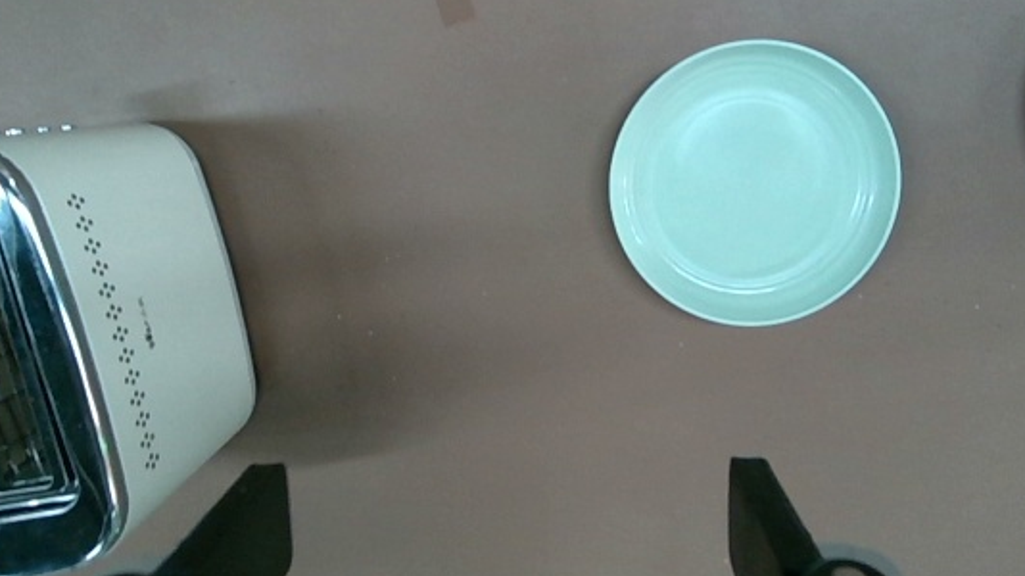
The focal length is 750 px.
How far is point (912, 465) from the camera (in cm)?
56.2
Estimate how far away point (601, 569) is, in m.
0.592
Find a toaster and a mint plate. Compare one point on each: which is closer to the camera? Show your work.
Toaster: pixel (152, 302), depth ≈ 45.5 cm
Mint plate: pixel (755, 179), depth ≈ 53.0 cm
Comparison: 45.5 < 53.0
Closer: toaster
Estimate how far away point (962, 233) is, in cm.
53.4
